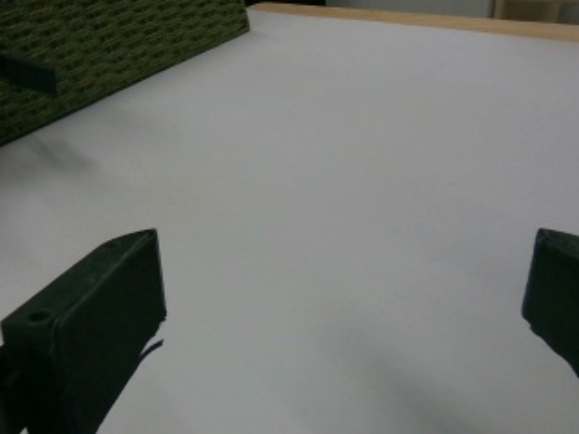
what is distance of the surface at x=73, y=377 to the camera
That's 6.3 centimeters.
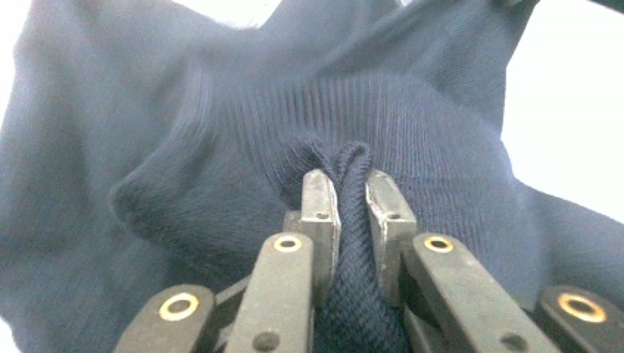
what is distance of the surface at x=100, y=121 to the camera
That's 17.3 centimeters.
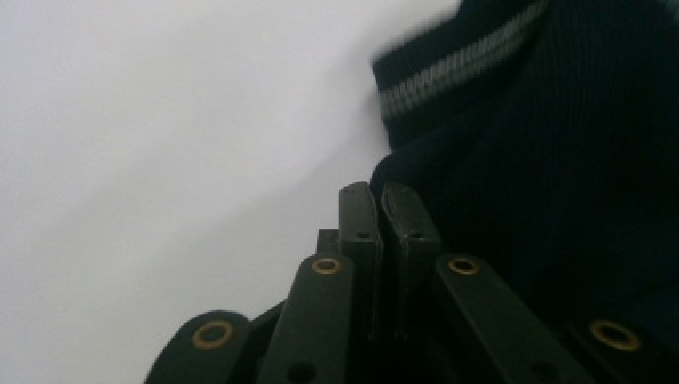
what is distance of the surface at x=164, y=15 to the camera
That's 15.4 centimeters.
